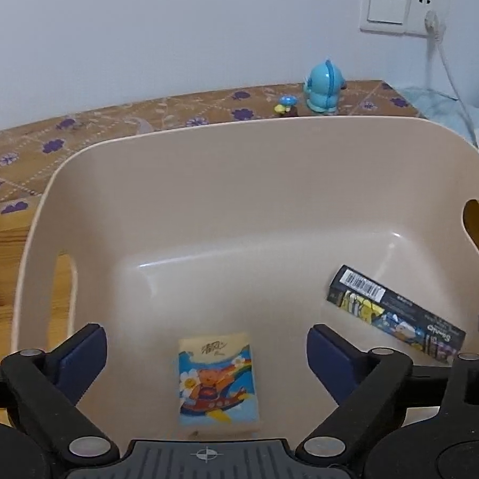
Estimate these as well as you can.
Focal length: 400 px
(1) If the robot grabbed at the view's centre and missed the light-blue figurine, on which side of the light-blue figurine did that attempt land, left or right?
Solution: left
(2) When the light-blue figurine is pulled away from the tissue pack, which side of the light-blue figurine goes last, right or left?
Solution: left
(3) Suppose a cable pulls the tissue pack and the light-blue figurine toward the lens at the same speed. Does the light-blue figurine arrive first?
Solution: no
